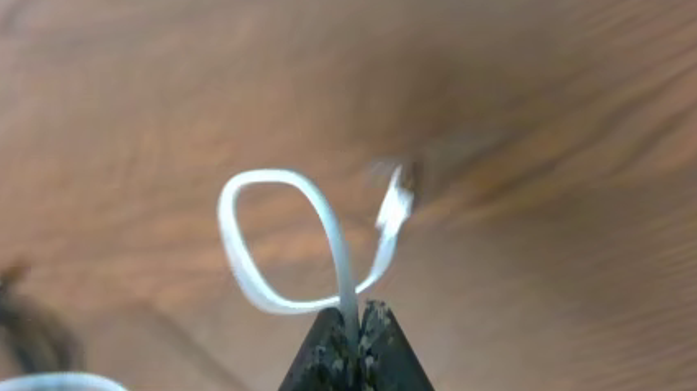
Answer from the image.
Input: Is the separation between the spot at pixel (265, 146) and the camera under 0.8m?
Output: yes
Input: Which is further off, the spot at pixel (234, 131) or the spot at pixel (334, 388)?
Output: The spot at pixel (234, 131) is the farther one.
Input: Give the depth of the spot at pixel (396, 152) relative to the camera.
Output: About 0.327m from the camera.
